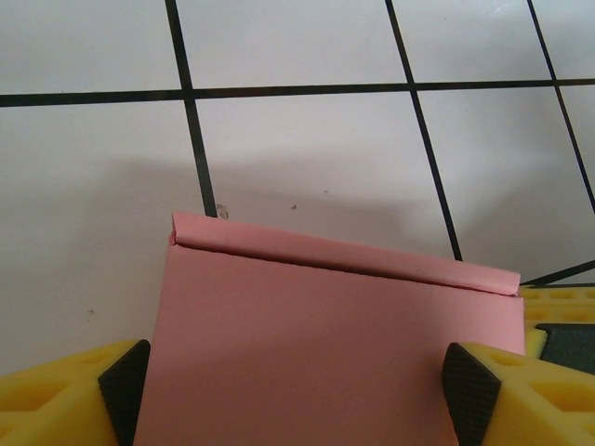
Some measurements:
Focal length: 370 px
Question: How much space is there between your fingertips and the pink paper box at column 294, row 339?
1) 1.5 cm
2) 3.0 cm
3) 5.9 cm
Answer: 1)

